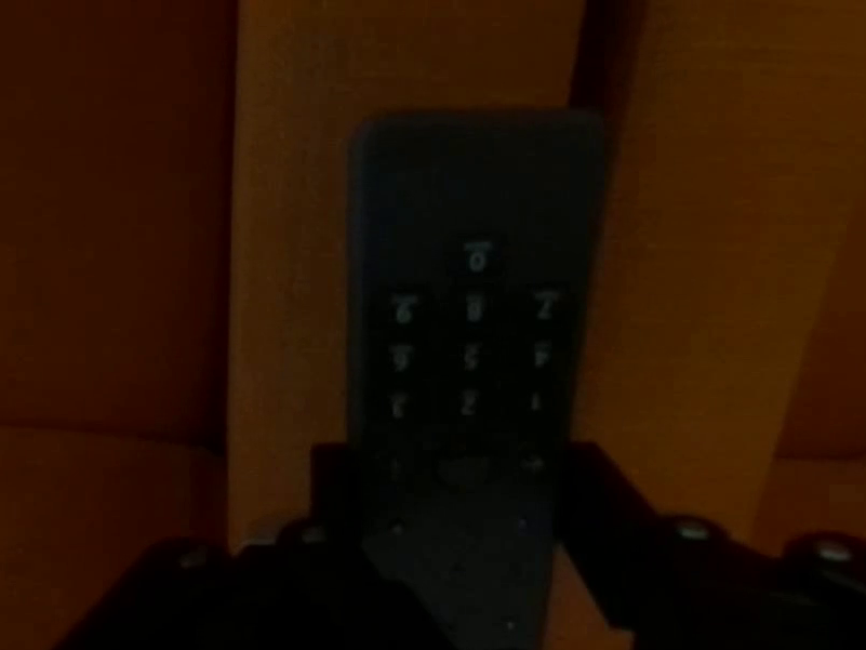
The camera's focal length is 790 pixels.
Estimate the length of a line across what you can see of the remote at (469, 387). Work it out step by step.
Actual span ≈ 4.6 cm
Edges: (348, 385), (572, 389)
Apparent span = √((572 − 348)² + (389 − 385)²) = 224 px
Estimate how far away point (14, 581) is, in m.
0.31
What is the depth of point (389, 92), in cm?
19.8
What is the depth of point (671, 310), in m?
0.23
